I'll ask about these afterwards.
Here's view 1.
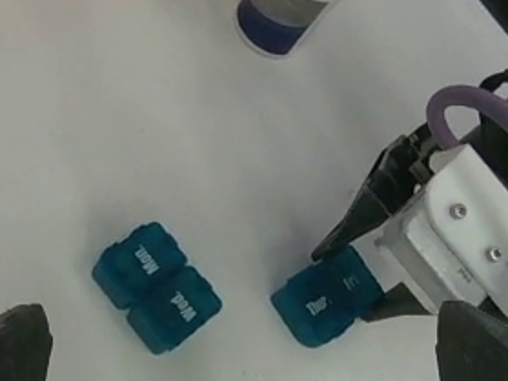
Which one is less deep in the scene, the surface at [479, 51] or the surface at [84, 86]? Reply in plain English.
Of the surface at [479, 51] and the surface at [84, 86], nearest the camera position is the surface at [84, 86].
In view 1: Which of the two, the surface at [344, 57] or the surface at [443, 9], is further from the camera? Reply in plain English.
When the surface at [344, 57] and the surface at [443, 9] are compared by camera distance, the farther is the surface at [443, 9].
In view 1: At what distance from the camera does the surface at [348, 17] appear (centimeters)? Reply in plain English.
Relative to the camera, the surface at [348, 17] sits at a depth of 53.9 cm.
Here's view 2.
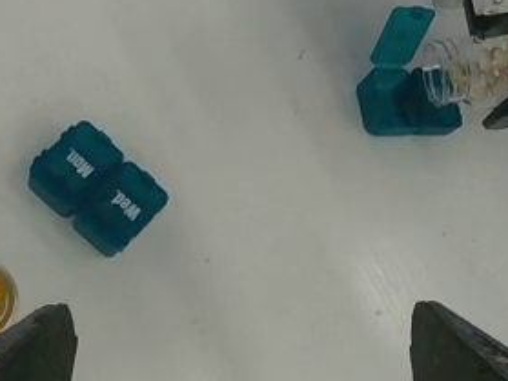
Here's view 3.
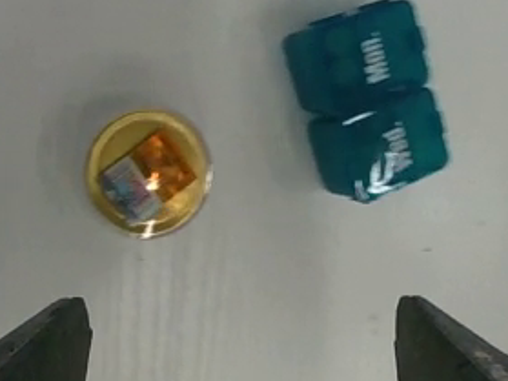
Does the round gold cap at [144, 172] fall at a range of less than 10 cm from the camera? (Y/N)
N
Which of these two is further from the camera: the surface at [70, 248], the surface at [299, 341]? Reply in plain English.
Comparing the surface at [299, 341] and the surface at [70, 248], the more distant object is the surface at [299, 341].
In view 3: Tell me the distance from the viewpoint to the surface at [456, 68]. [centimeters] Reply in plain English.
The distance from the camera to the surface at [456, 68] is 26.3 cm.
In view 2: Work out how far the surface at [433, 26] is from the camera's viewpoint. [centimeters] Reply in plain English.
The surface at [433, 26] appears at a camera distance of 47.7 cm.
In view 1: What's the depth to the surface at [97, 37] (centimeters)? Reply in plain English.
The camera is separated from the surface at [97, 37] by 42.4 cm.
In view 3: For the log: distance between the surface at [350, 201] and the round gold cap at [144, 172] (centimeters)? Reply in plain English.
From the surface at [350, 201] to the round gold cap at [144, 172] it is 8.0 cm.
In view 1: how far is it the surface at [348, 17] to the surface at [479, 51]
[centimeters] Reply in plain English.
Going straight from the surface at [348, 17] to the surface at [479, 51] covers 13.1 cm.
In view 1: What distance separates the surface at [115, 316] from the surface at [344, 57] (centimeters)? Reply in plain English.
Going straight from the surface at [115, 316] to the surface at [344, 57] covers 26.5 cm.
